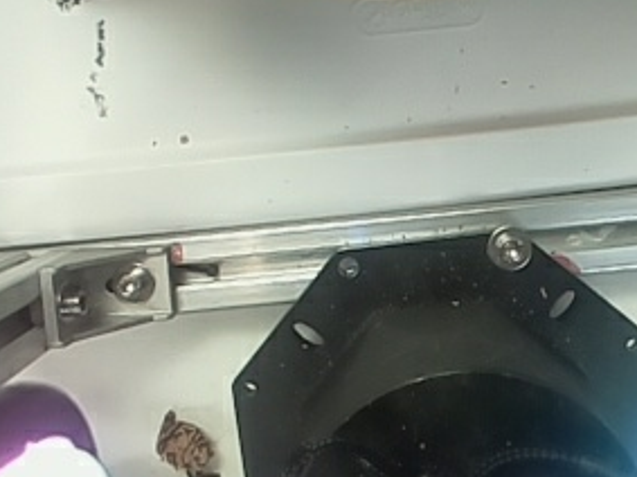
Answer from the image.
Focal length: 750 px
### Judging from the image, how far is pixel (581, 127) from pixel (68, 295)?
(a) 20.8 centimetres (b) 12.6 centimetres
a

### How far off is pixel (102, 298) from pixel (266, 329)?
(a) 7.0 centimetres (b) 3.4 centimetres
a

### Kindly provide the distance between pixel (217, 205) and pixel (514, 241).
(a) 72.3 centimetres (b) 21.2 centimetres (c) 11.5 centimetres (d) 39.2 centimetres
c

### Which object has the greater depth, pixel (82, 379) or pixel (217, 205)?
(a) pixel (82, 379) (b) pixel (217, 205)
a

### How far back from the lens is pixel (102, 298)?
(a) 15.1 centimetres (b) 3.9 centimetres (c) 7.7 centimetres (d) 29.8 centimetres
d

